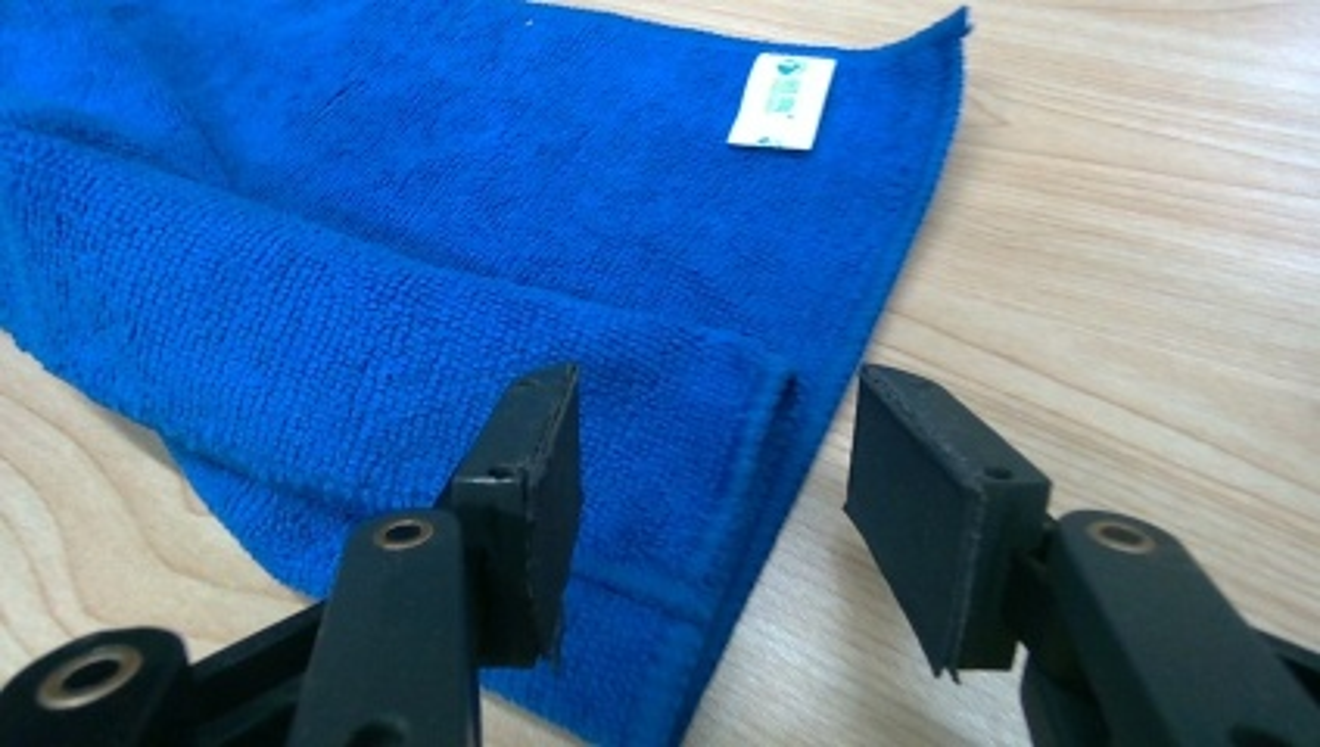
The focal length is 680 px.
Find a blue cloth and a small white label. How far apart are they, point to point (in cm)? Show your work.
Blue cloth: pixel (365, 203), depth ≈ 17.3 cm
Small white label: pixel (786, 91), depth ≈ 17.1 cm
Gap across the image ≈ 11.1 cm
Depth gap = 17.3 − 17.1 = 0.2 cm
Distance = √(gap across the image² + depth gap²) = √(11.1² + 0.2²) = 11.1 cm
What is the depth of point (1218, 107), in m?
0.157
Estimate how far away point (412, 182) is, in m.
0.175
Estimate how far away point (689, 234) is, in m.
0.155
